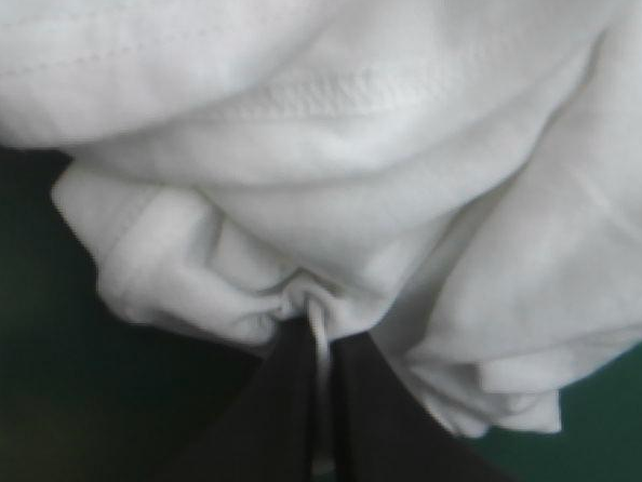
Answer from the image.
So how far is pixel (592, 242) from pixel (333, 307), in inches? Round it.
2 inches.
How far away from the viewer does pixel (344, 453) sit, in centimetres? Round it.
9 centimetres.
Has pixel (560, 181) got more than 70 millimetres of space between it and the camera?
Yep.
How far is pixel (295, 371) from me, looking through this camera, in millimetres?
92 millimetres.
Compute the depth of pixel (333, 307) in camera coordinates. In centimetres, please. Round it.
11 centimetres.
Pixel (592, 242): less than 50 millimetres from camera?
Nope.
